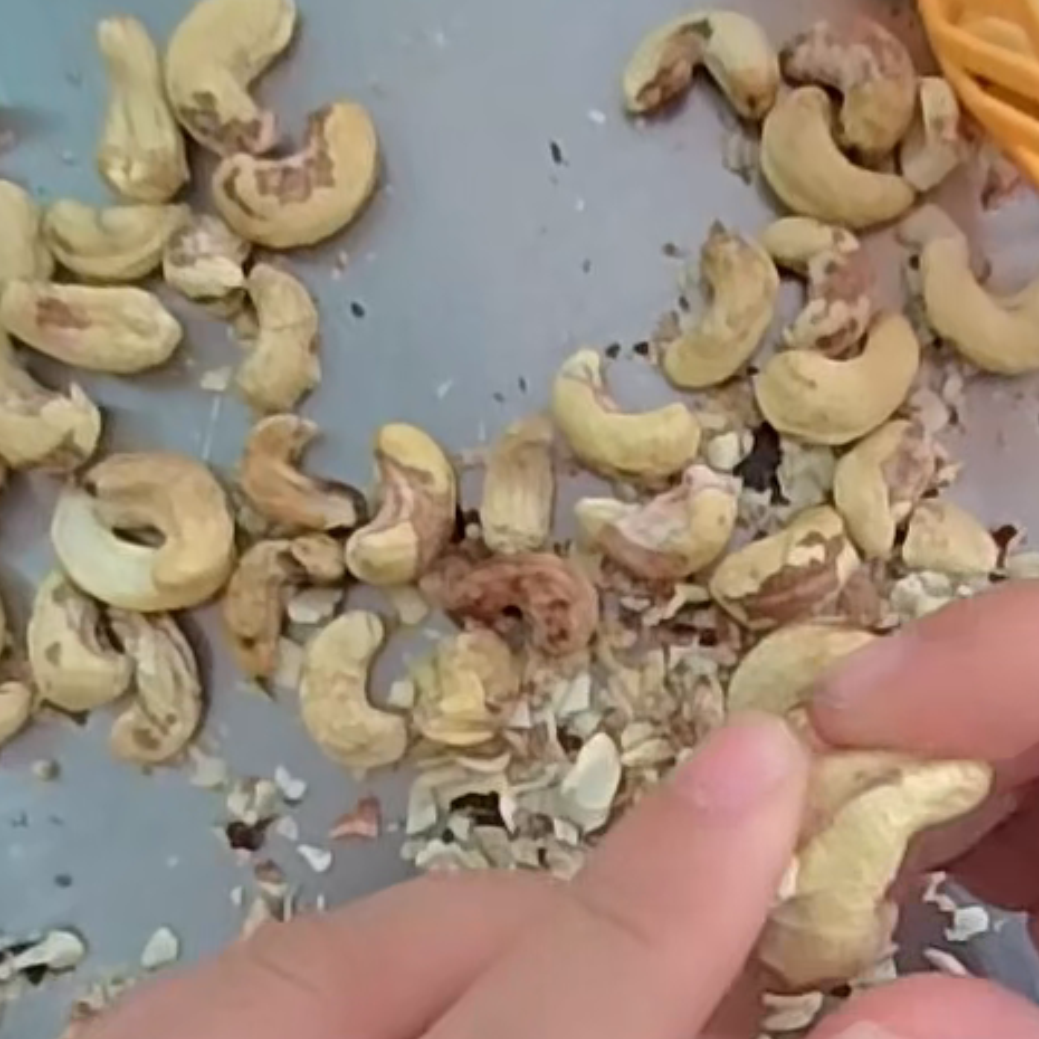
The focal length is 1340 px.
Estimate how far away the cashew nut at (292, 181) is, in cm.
21.2
